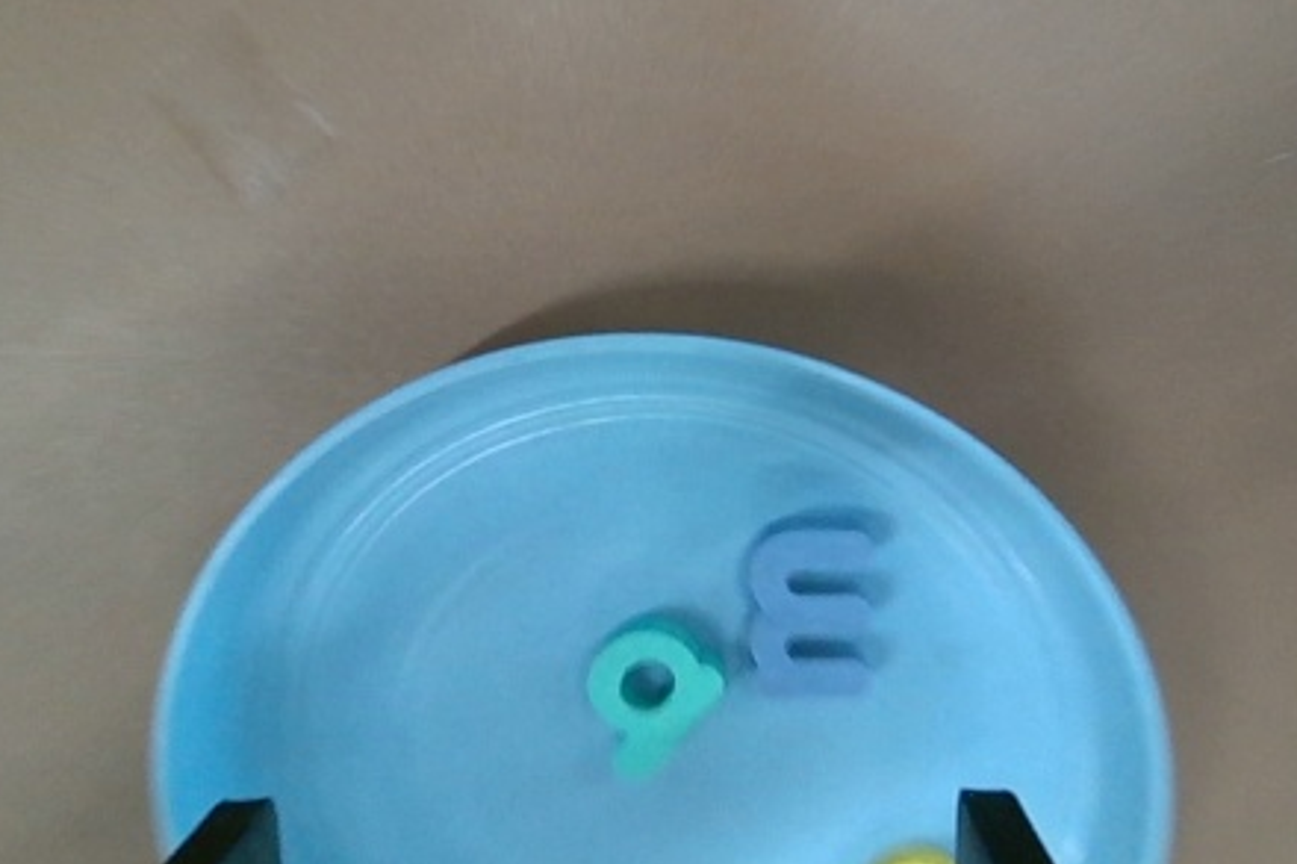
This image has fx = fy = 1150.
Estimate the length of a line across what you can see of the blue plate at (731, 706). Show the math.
True span ≈ 19.0 cm
Edges: (160, 706), (1159, 706)
Span in the image = 1159 − 160 = 999 px
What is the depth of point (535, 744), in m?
0.24
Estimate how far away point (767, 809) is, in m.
0.24
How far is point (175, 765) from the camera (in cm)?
22.2
